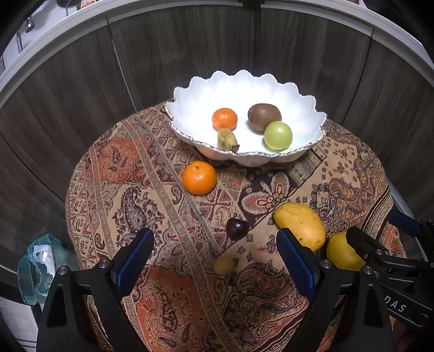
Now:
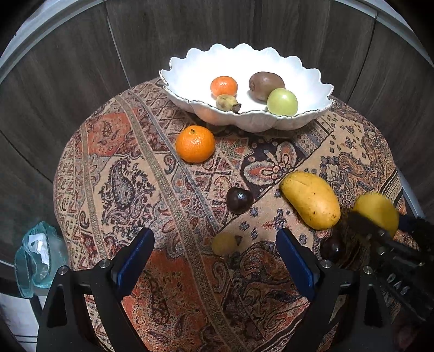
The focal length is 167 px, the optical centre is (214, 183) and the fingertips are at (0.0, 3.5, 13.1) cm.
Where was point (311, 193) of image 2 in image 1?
[298, 222]
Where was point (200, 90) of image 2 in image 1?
[202, 121]
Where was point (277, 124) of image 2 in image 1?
[271, 160]
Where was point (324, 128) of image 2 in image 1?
[317, 155]
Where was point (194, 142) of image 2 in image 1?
[198, 178]
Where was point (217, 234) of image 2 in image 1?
[218, 256]
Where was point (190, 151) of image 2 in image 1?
[194, 185]
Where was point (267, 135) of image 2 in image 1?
[263, 166]
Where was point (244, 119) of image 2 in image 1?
[242, 158]
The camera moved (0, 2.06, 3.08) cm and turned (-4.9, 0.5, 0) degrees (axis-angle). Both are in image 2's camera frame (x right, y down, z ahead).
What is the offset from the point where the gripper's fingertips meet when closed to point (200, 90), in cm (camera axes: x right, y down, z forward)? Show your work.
In image 1: (202, 121)
Lens distortion: too large to triangulate
Depth by eye ≈ 26.5 cm
Right of the camera ≈ -2.6 cm
Down from the camera ≈ -16.8 cm
Offset = (right, down, depth) − fingertips = (-2.6, -16.8, 26.5) − (0.0, 3.5, 13.1) = (-2.6, -20.3, 13.4) cm
Between the fingers? no
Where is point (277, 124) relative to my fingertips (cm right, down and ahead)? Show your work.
In image 1: (271, 160)
Lens distortion: too large to triangulate
Depth by eye ≈ 17.7 cm
Right of the camera ≈ 7.3 cm
Down from the camera ≈ -6.9 cm
Offset = (right, down, depth) − fingertips = (7.3, -6.9, 17.7) − (0.0, 3.5, 13.1) = (7.3, -10.4, 4.6) cm
Between the fingers? no
